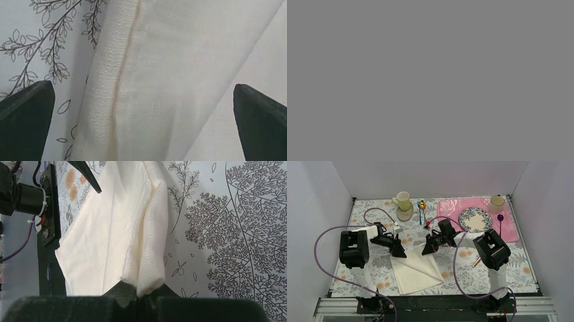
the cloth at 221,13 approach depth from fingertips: 0.069 m
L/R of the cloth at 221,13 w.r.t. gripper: right
